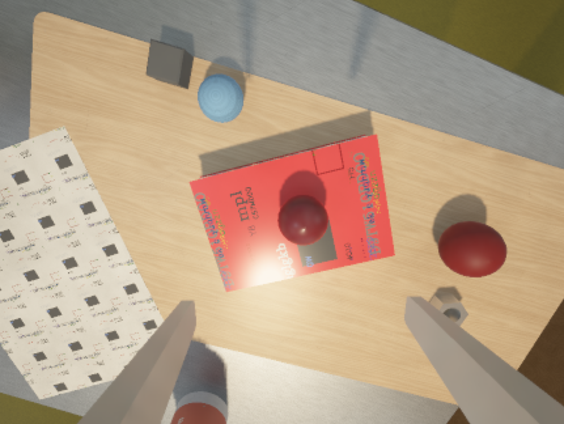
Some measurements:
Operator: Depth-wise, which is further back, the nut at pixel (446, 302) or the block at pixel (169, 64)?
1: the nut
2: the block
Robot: 1
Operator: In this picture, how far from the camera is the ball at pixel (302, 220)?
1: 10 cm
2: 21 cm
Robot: 2
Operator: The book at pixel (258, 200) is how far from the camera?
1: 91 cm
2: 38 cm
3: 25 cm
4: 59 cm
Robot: 3
